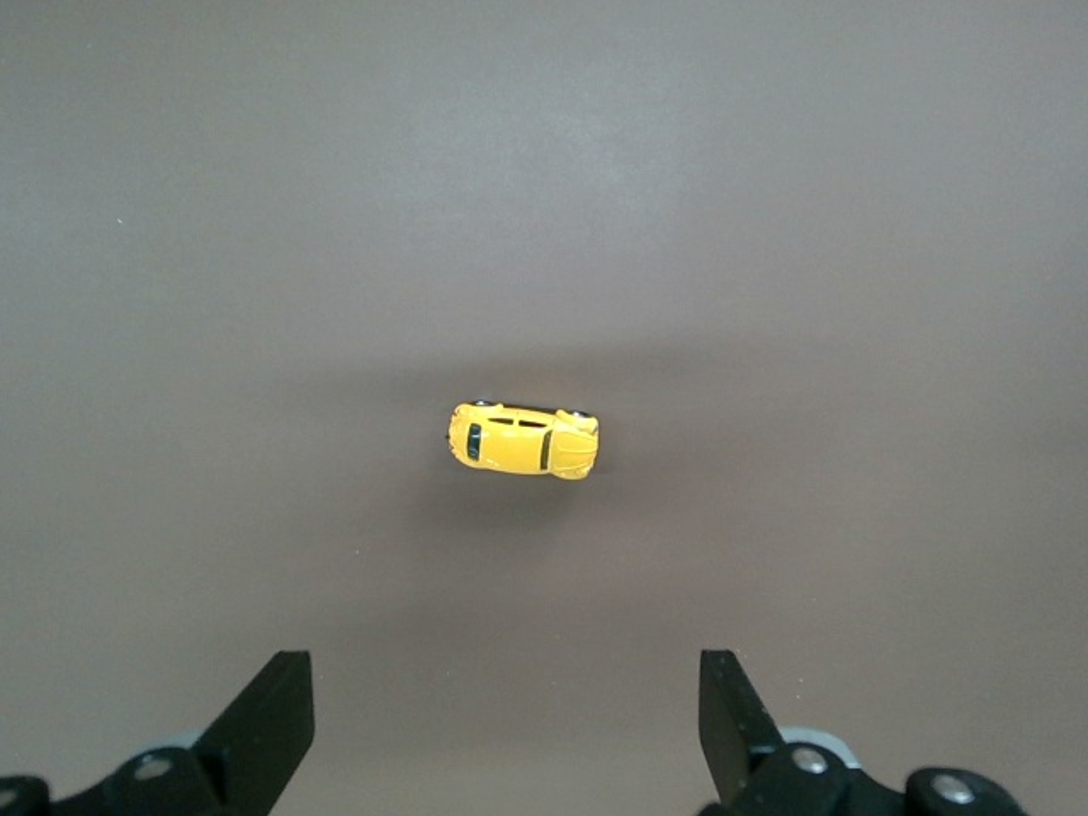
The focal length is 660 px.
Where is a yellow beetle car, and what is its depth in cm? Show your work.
Location: (522, 441)
Opposite edges: (449, 432), (596, 448)
Span in pixels = √((596 − 449)² + (448 − 432)²) = 148 px
Real span ≈ 10.4 cm
Distance = focal length × real span / span in pixels = 660 × 10.4 / 148 = 46.4 cm
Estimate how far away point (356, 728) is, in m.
0.543
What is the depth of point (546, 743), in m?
0.549
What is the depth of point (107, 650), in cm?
52.4
